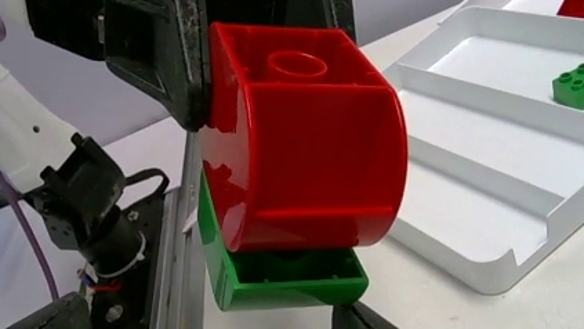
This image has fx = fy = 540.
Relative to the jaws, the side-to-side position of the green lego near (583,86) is 297 millimeters to the right.
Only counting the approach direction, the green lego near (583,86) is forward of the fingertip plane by 305 millimeters.
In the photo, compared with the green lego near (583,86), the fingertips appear lower.
